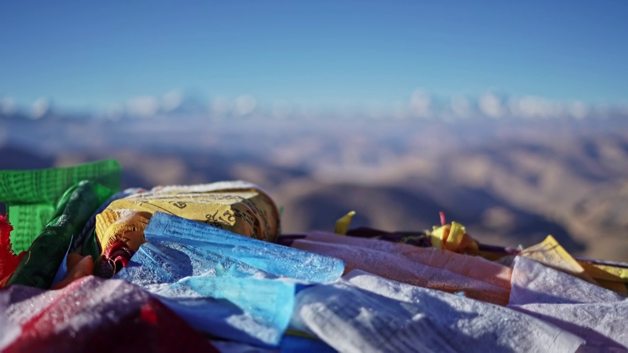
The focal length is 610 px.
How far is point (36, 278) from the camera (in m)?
0.548
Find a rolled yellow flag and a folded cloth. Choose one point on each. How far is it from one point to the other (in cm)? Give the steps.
Rolled yellow flag: at (193, 207), depth ~ 66.5 cm
Folded cloth: at (416, 264), depth ~ 68.4 cm
Gap in the image plane ~ 25.4 cm
Depth gap = 68.4 - 66.5 = 1.9 cm
Distance = sqrt(gap in the image plane**2 + depth gap**2) = sqrt(25.4**2 + 1.9**2) = 25.5 cm
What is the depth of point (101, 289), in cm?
49.2
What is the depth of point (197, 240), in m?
0.593
